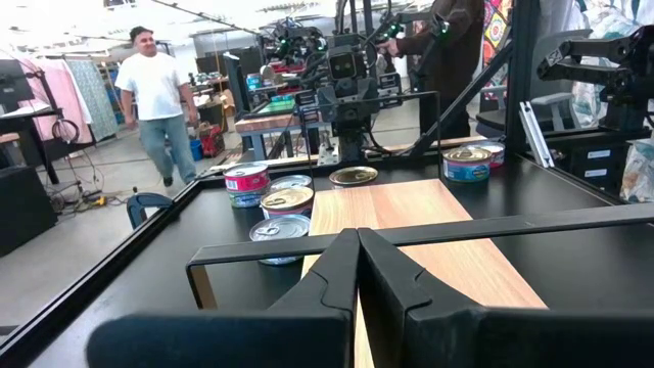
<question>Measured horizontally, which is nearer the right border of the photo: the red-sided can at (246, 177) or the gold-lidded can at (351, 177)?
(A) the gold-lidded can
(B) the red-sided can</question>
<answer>A</answer>
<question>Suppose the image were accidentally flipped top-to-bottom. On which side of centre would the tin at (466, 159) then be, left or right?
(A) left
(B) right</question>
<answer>B</answer>
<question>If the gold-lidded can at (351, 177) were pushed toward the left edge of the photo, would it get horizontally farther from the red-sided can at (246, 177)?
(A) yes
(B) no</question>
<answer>B</answer>
